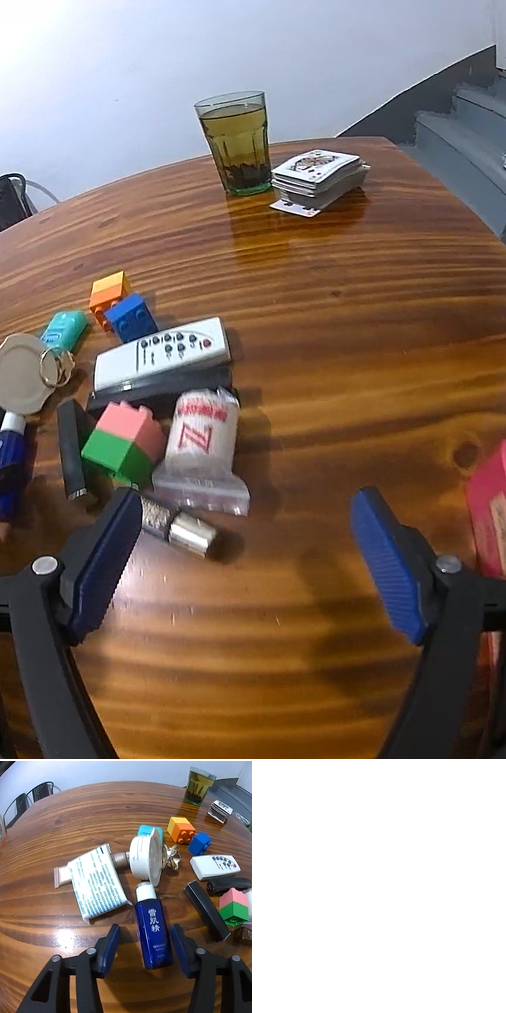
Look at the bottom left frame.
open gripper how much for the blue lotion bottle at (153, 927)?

1.0 inches

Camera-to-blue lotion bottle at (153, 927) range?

4.4 inches

